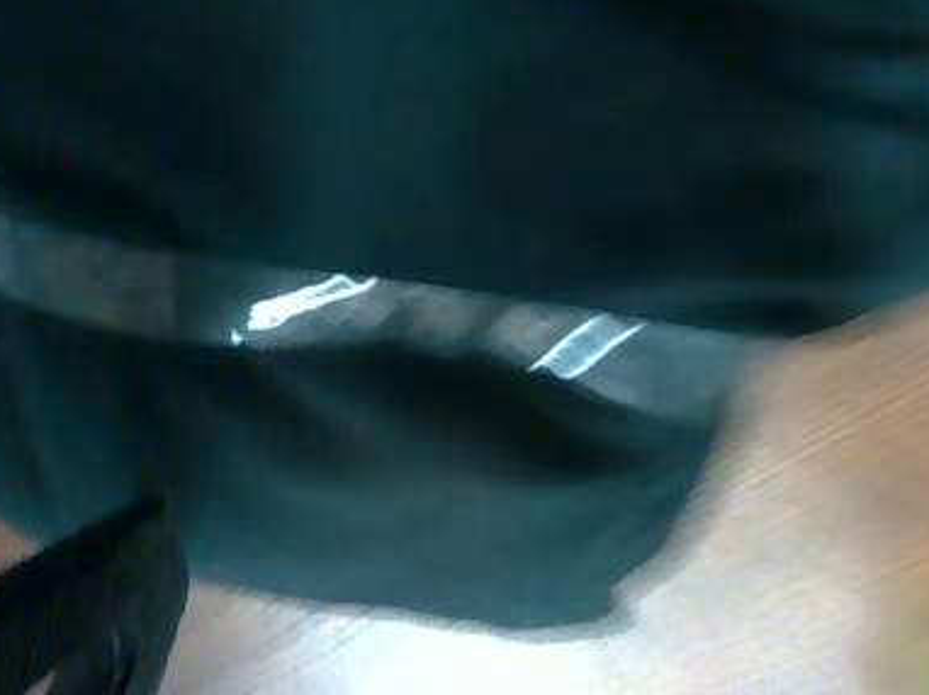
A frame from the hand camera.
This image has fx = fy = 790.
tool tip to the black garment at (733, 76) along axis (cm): 3.7
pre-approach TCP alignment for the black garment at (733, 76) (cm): 2.3 to the right, 4.8 up
